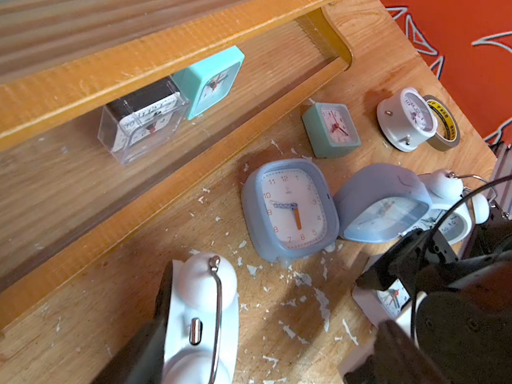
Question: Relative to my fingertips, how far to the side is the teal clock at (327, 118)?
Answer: Should be 7.8 cm right.

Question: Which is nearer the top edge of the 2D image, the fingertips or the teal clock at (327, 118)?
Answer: The teal clock at (327, 118) is closer to the top edge than the fingertips.

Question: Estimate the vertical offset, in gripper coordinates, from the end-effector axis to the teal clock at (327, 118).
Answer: Move 6.8 cm down.

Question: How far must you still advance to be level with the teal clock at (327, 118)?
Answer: Estimated 32.7 cm.

